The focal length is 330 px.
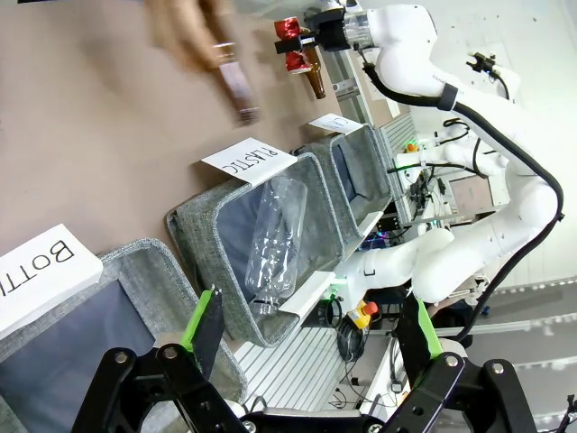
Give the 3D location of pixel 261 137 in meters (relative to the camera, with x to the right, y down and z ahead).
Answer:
(-0.052, -0.164, 0.627)

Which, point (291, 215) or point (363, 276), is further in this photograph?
point (363, 276)

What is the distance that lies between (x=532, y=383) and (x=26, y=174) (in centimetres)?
311.2

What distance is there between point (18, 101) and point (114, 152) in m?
0.149

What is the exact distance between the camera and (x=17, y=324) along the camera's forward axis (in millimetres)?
197

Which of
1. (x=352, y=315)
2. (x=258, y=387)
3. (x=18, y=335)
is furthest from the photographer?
(x=352, y=315)

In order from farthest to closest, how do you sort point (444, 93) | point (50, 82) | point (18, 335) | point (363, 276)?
point (363, 276) → point (444, 93) → point (50, 82) → point (18, 335)

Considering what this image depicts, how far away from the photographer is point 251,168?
1.528 ft

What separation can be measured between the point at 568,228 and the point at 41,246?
13.171ft

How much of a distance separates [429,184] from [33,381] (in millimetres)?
2679

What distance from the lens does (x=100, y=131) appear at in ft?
1.182

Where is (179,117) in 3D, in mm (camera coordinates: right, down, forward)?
(-168, -160, 471)

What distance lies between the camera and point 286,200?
580mm

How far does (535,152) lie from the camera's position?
500 millimetres

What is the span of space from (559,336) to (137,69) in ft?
11.584

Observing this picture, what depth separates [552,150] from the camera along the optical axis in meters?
2.450

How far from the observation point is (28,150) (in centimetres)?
28.0

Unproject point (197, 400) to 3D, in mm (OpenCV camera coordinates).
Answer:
(-24, 48, 76)

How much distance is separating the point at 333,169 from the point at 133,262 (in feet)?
1.384

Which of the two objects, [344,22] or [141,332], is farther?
[344,22]

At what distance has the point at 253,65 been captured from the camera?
0.637 meters

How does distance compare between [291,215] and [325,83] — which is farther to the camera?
[325,83]

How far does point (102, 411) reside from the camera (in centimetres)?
6.7
